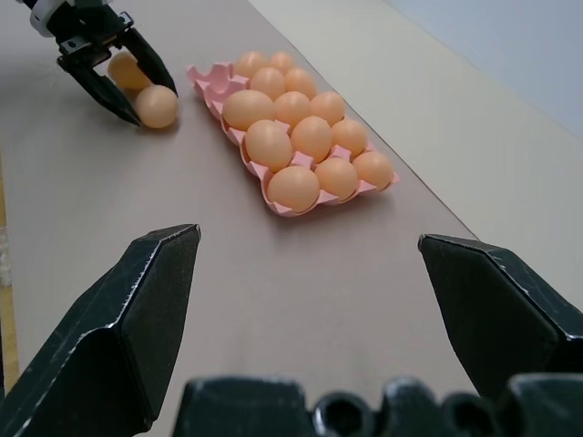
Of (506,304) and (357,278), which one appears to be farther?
(357,278)

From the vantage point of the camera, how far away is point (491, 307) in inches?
2.80

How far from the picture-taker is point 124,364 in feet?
0.197

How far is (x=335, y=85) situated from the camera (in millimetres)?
489

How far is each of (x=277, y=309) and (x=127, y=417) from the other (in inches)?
7.36

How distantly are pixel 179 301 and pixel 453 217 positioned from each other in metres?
0.324

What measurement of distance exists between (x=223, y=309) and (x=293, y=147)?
0.535 ft

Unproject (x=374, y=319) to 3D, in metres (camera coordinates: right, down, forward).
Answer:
(0.063, 0.073, 0.256)

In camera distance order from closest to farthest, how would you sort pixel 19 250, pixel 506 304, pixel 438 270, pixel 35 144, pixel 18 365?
1. pixel 506 304
2. pixel 438 270
3. pixel 18 365
4. pixel 19 250
5. pixel 35 144

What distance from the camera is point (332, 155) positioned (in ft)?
1.100

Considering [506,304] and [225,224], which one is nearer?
[506,304]

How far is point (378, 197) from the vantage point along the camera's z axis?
13.78 inches

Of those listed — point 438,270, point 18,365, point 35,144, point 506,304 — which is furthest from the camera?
point 35,144

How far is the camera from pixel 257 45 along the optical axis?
21.01 inches

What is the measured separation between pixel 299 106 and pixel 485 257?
0.300m

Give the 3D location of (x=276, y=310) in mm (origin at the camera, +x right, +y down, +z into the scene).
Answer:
(-7, 65, 246)

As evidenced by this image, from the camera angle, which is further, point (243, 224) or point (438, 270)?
point (243, 224)

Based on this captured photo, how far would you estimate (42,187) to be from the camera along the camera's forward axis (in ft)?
0.933

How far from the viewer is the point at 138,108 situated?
0.341 meters

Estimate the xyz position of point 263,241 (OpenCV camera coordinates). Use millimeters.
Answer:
(-18, 20, 286)

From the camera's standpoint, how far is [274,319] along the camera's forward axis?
24.2cm

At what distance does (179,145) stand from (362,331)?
23.7 centimetres

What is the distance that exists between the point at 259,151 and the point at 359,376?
0.613ft
